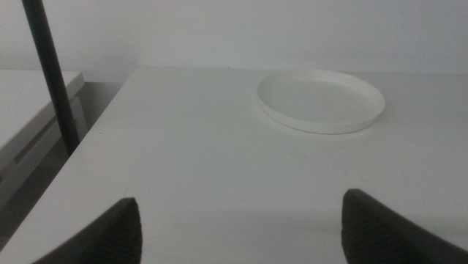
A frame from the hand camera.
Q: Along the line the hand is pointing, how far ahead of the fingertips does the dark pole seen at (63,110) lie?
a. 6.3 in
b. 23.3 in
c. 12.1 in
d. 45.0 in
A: c
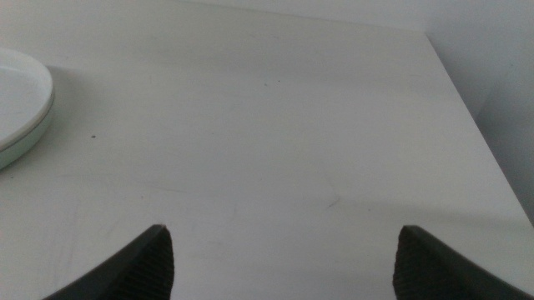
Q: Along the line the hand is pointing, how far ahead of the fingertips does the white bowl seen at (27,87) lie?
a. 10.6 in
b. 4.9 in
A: a
